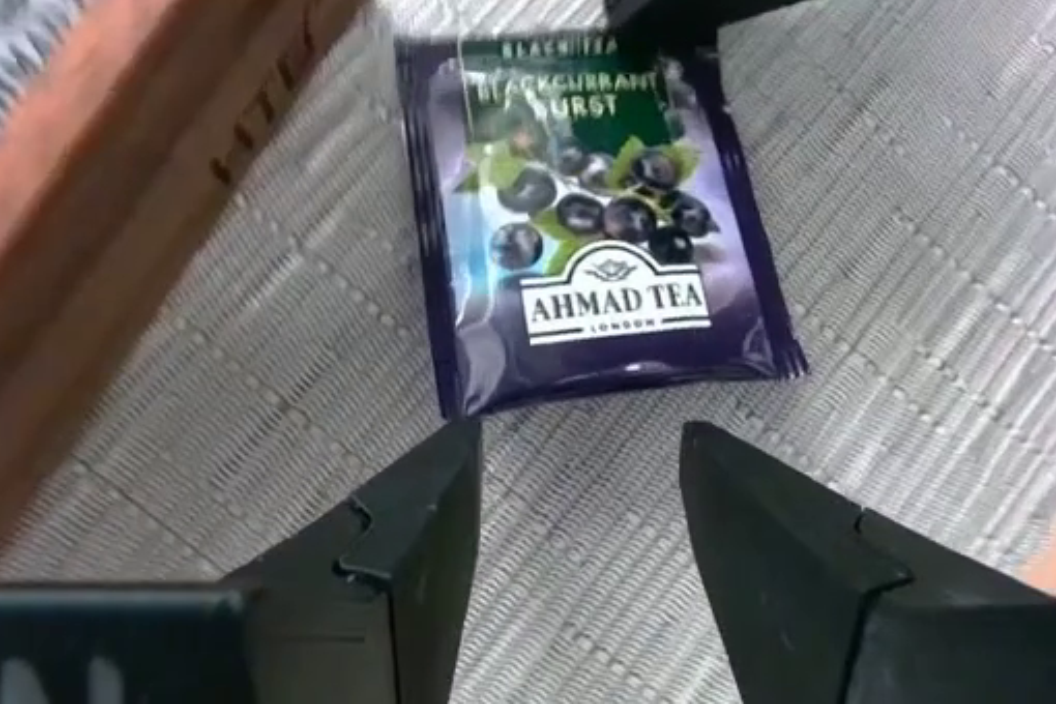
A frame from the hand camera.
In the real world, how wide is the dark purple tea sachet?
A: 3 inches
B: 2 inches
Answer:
A
